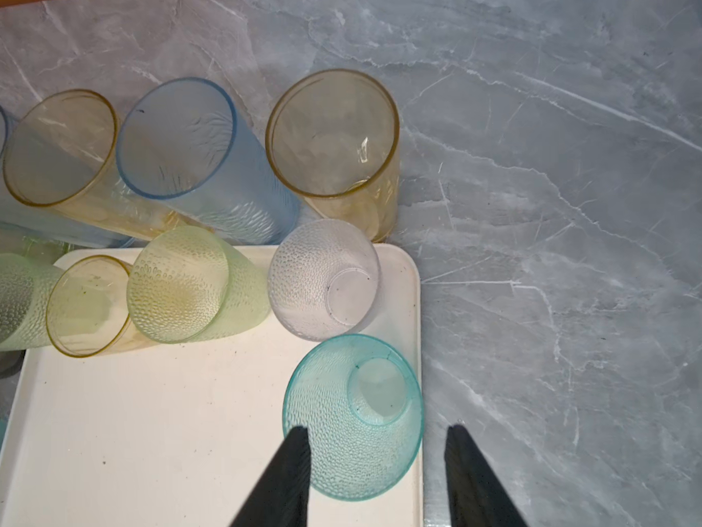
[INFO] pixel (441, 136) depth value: 34.2 cm
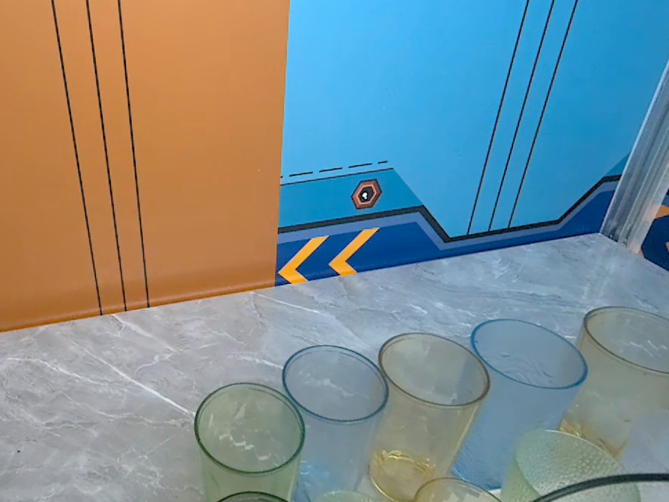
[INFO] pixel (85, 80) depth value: 54.6 cm
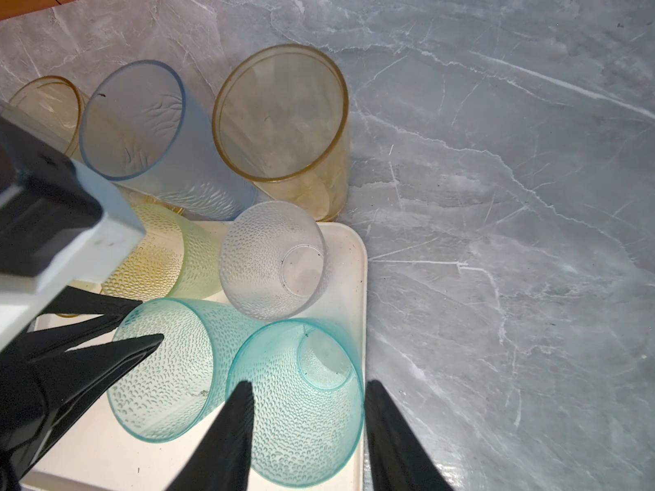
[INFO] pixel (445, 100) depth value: 28.9 cm
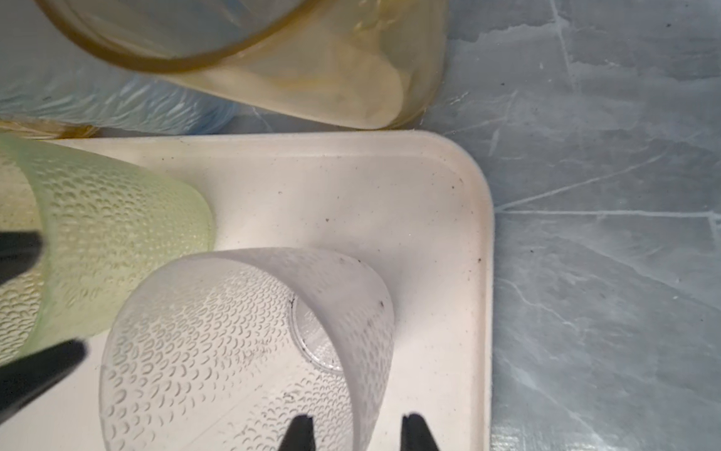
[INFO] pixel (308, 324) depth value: 20.9 cm
